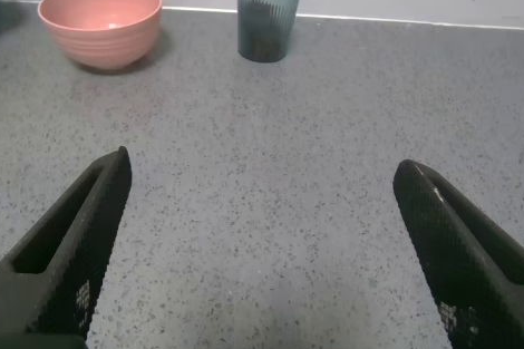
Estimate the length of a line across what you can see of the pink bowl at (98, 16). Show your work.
Real size ≈ 12.7 cm
Edges: (46, 26), (158, 26)
Apparent size = 158 - 46 = 112 px
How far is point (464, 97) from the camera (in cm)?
46.7
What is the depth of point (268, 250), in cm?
30.2
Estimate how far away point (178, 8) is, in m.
0.614
